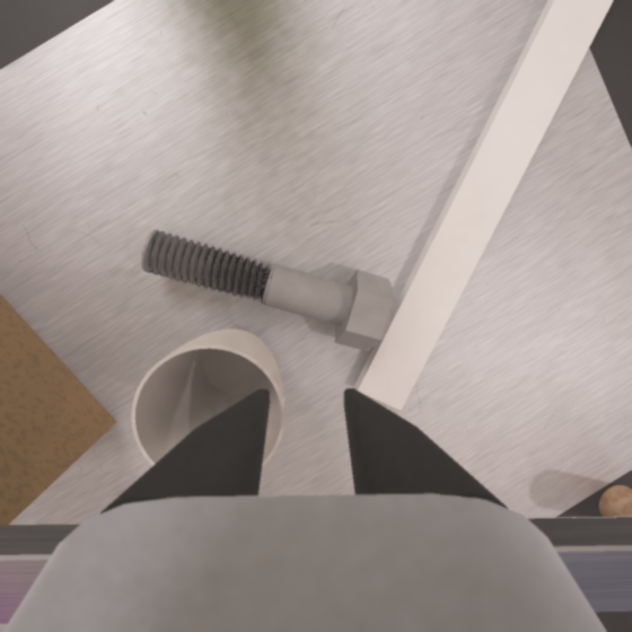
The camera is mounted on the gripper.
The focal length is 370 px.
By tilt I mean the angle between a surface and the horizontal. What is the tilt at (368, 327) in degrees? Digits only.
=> 0
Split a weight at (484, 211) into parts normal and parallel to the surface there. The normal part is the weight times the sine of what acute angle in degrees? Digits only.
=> 90
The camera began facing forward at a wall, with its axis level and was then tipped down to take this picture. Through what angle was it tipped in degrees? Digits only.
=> 81
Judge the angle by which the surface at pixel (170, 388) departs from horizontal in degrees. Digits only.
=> 85
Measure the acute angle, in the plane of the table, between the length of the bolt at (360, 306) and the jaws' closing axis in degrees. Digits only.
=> 16
